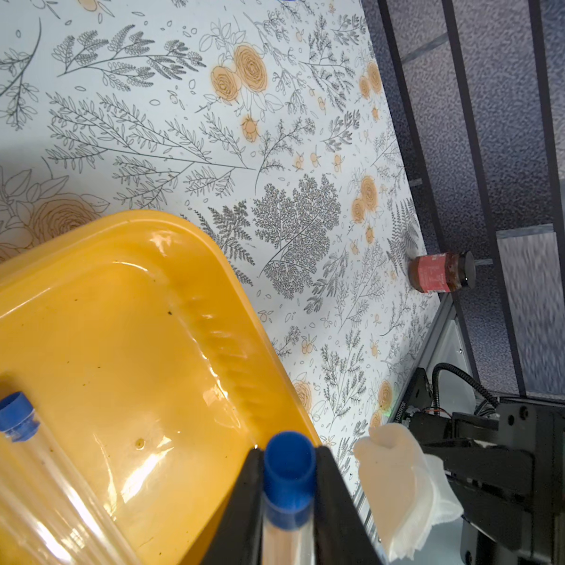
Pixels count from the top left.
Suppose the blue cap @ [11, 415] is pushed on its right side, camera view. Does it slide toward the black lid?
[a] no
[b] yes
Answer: [a]
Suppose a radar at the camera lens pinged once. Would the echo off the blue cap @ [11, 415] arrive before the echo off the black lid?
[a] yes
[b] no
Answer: [a]
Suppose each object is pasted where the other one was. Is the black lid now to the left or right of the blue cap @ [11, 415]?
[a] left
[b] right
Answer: [a]
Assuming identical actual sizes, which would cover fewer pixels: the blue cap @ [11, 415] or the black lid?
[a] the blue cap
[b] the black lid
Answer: [b]
